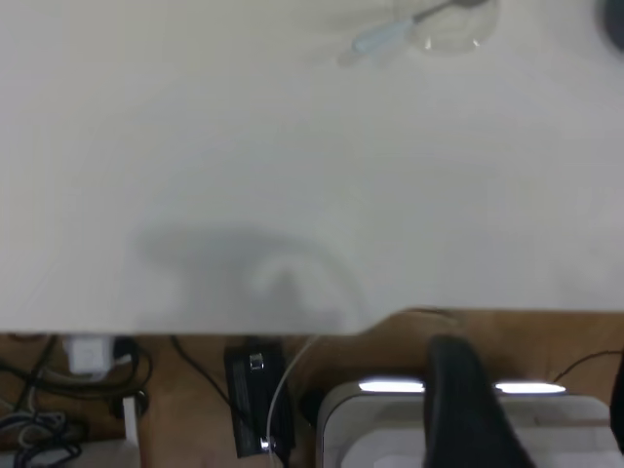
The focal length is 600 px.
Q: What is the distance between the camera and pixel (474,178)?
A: About 0.525 metres
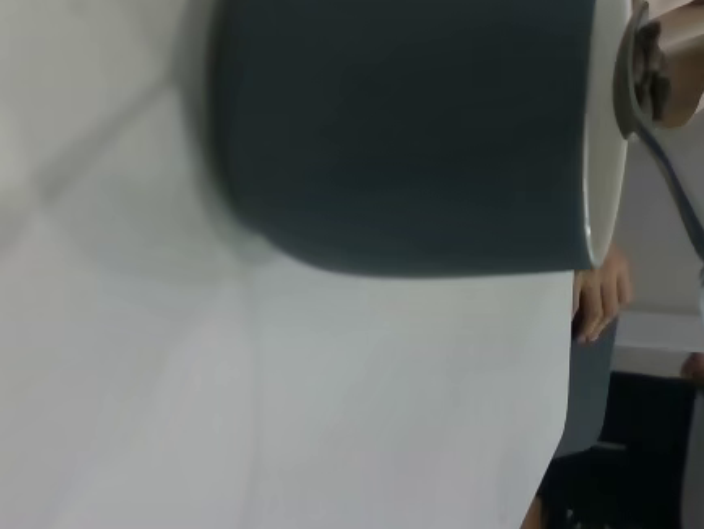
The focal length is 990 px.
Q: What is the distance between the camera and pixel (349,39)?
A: About 0.222 metres
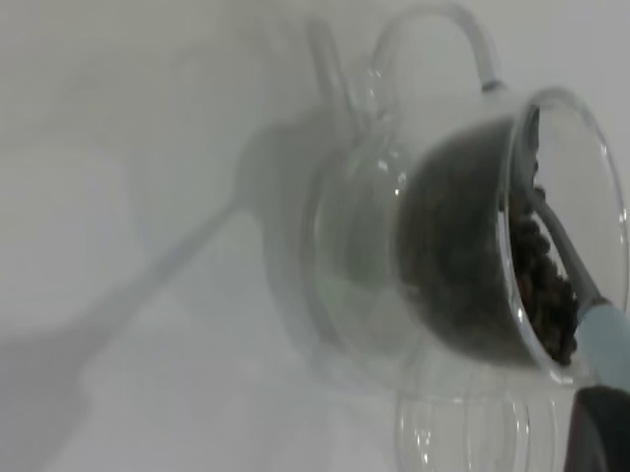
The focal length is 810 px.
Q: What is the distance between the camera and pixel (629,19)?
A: About 0.533 metres
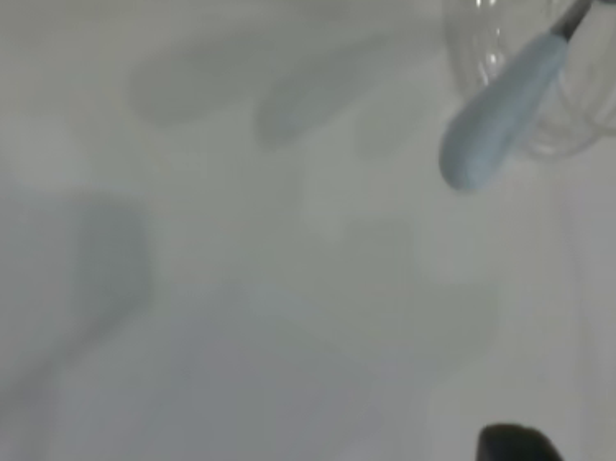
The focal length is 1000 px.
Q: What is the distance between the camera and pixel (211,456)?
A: About 0.231 metres
